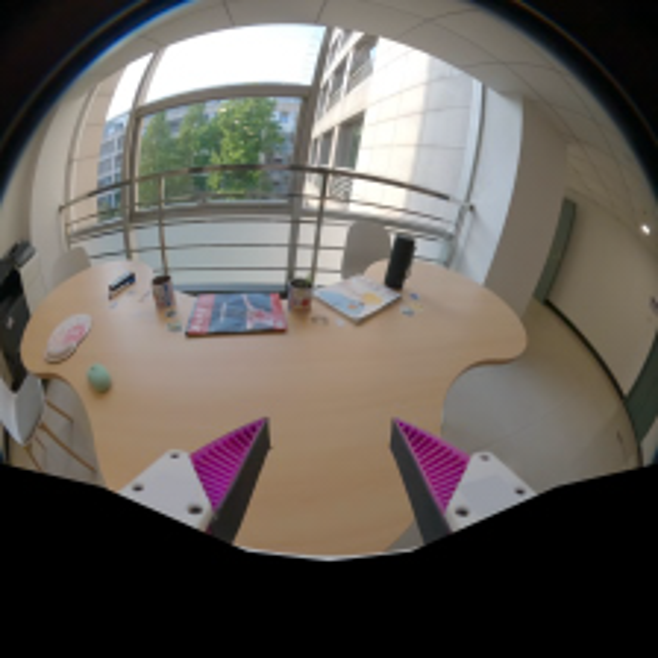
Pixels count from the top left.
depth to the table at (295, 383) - 2ft
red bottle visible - No
